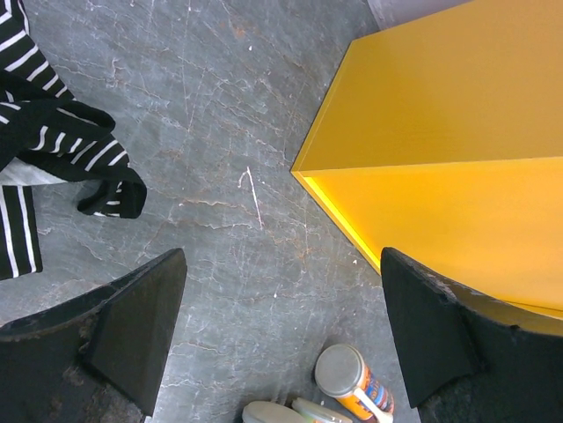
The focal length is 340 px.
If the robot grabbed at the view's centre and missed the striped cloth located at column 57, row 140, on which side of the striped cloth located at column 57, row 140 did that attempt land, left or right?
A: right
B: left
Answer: A
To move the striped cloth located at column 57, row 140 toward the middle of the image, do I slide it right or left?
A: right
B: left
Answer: A
